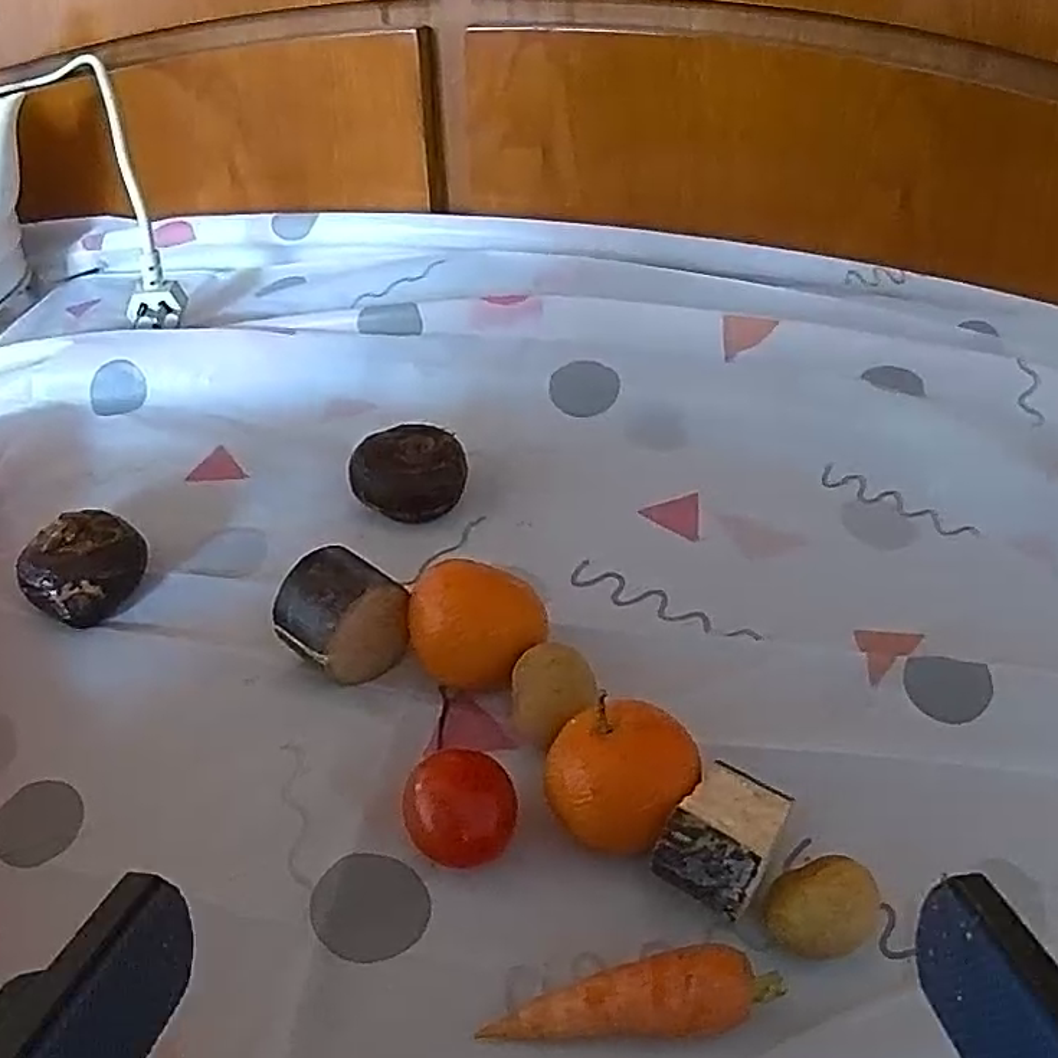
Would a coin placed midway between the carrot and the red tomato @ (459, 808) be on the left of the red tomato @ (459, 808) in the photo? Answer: no
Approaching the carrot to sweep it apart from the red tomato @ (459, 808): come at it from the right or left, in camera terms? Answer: left
